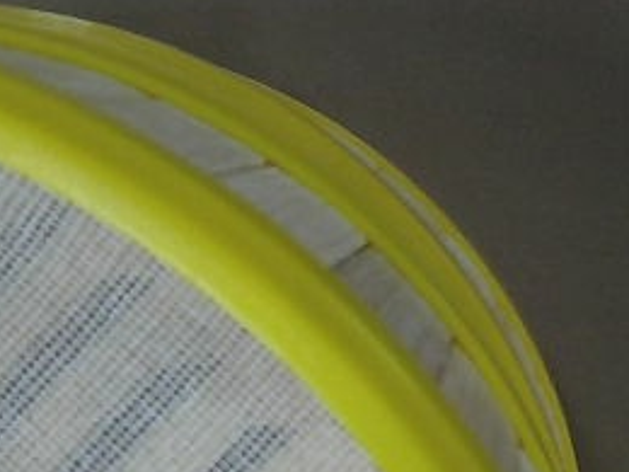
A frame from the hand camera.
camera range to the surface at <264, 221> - 126 millimetres
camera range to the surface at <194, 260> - 122 millimetres
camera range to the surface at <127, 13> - 251 millimetres
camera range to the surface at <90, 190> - 124 millimetres
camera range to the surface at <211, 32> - 248 millimetres
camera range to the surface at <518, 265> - 236 millimetres
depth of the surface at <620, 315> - 232 millimetres
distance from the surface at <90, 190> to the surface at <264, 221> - 18 millimetres
